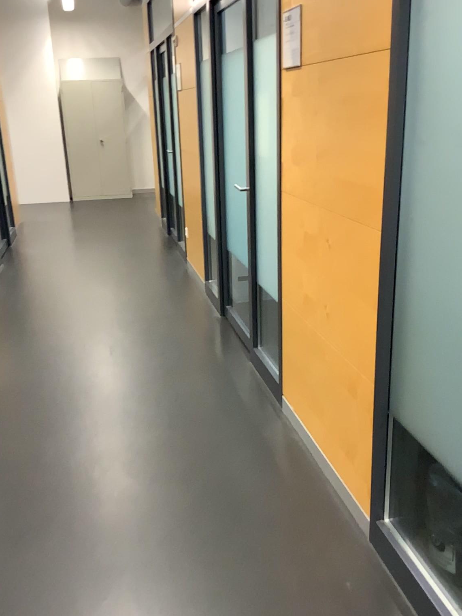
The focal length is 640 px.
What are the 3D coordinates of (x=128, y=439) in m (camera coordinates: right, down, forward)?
(-0.48, 0.61, 2.96)

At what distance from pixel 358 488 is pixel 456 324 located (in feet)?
2.95

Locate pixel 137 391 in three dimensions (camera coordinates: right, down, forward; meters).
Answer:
(-0.51, 0.45, 3.46)

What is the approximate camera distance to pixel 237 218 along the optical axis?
4.13 metres

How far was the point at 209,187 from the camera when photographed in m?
4.85

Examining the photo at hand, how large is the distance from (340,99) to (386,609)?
1.60 m

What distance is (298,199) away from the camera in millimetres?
2518

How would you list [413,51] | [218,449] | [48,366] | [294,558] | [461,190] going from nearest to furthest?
[461,190] < [413,51] < [294,558] < [218,449] < [48,366]

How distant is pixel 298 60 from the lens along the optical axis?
7.69 ft

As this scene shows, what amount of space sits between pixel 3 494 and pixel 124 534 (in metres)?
0.59

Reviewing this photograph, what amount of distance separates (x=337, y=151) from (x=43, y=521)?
171cm

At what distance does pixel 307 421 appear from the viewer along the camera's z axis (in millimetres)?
2818

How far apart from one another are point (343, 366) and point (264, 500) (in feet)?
2.05

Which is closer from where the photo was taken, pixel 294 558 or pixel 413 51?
pixel 413 51

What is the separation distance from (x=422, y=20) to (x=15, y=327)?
3.59 metres

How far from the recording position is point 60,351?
4.05 meters

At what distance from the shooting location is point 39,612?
1924 millimetres

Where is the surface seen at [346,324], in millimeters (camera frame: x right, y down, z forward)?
(398, 57, 2225)

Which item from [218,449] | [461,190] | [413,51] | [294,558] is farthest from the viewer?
[218,449]

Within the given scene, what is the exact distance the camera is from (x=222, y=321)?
4.48m

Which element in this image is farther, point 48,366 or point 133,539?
point 48,366

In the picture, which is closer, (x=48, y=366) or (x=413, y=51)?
(x=413, y=51)

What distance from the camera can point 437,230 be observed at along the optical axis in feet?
5.41
